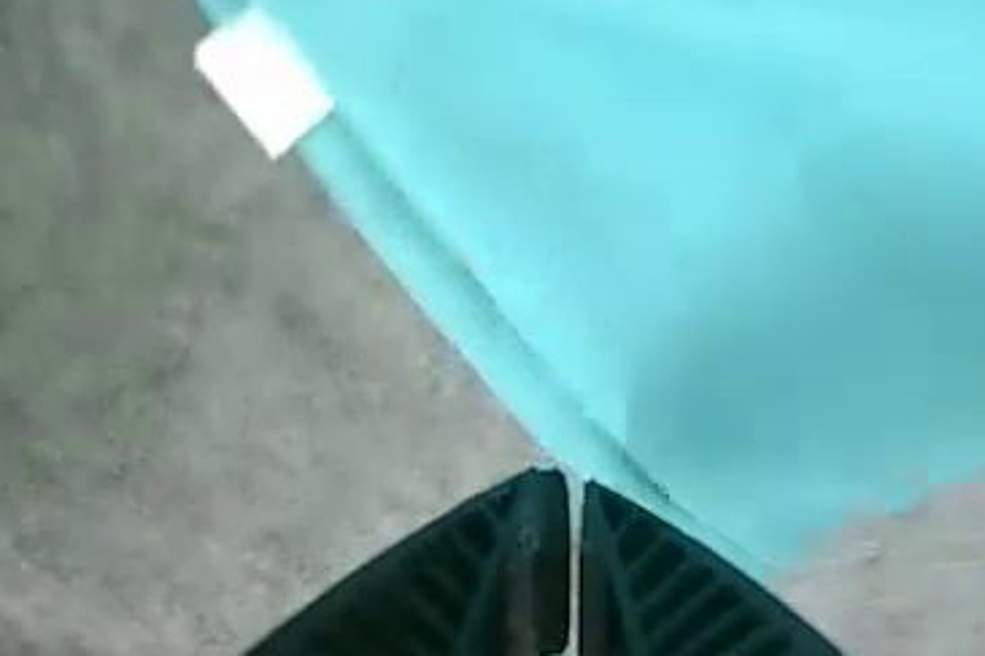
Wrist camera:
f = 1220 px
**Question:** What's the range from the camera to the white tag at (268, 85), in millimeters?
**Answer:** 160

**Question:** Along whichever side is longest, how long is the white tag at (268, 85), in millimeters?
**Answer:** 17

